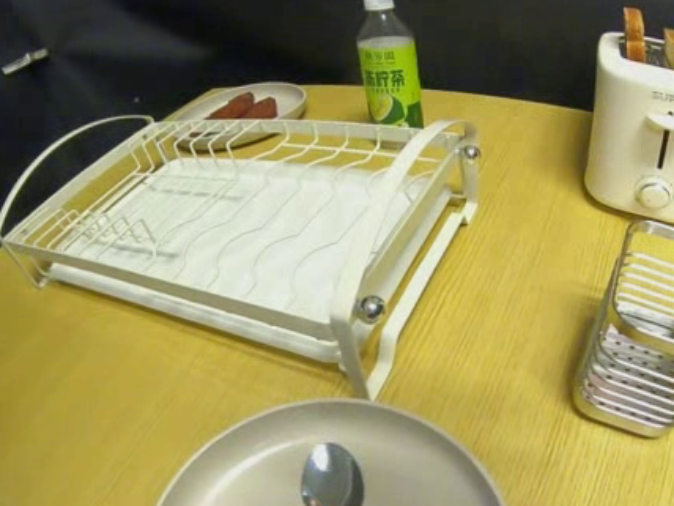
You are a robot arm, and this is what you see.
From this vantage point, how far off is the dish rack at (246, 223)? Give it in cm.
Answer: roughly 49.2 cm
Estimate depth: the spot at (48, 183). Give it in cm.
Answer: roughly 98.0 cm
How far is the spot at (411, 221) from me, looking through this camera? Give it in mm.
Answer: roughly 349 mm
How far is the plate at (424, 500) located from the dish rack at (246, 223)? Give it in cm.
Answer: roughly 33.9 cm
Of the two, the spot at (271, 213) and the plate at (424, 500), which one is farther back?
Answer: the spot at (271, 213)
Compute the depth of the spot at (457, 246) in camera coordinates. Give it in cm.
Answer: roughly 43.3 cm
